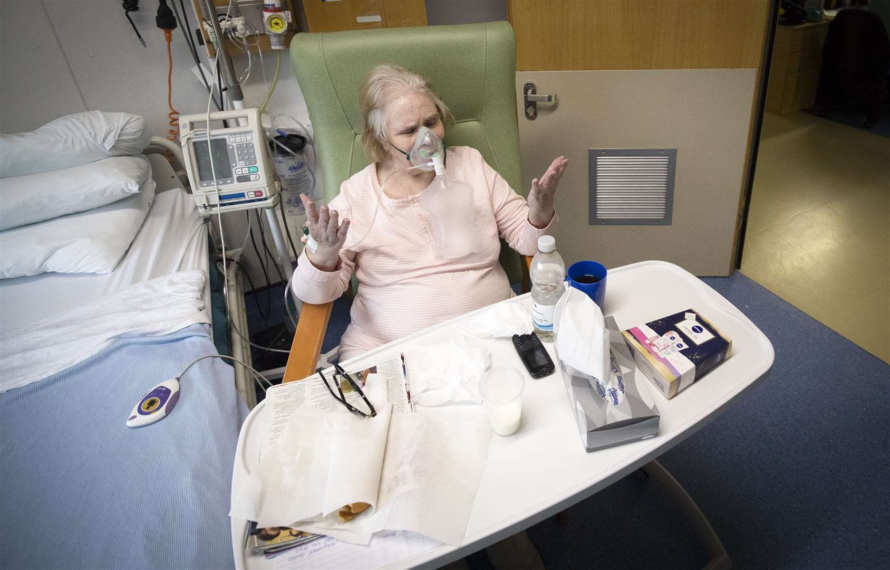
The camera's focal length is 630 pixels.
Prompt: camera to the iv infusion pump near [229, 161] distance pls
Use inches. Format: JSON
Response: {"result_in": 55.9}

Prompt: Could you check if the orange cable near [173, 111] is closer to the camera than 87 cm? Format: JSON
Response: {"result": false}

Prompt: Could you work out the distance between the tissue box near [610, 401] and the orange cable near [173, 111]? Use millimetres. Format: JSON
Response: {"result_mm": 1530}

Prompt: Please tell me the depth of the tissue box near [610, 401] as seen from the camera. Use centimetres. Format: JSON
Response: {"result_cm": 87.1}

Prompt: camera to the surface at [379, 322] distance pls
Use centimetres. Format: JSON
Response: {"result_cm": 131.2}

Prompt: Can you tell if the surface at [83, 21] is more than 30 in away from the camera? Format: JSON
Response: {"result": true}

